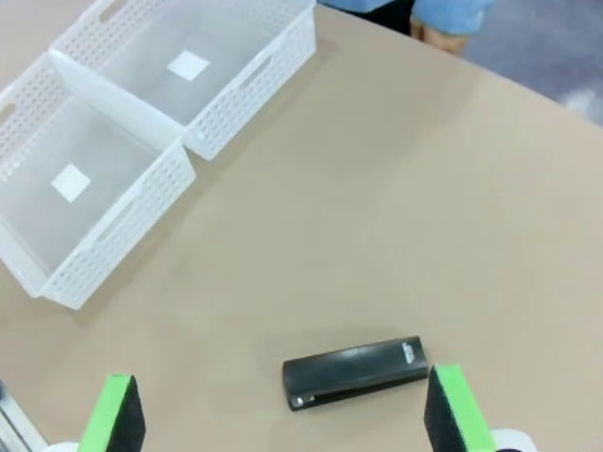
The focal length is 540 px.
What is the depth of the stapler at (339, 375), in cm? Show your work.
Actual size ~ 11.3 cm
Opposite edges: (282, 387), (425, 359)
Size in the image = sqrt((425 - 282)**2 + (387 - 359)**2) = 146 px
Distance from the camera = focal length * actual size / size in the image = 540 * 11.3 / 146 = 41.8 cm
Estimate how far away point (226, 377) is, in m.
0.47
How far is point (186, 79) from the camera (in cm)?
64.4
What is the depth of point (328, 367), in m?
0.41
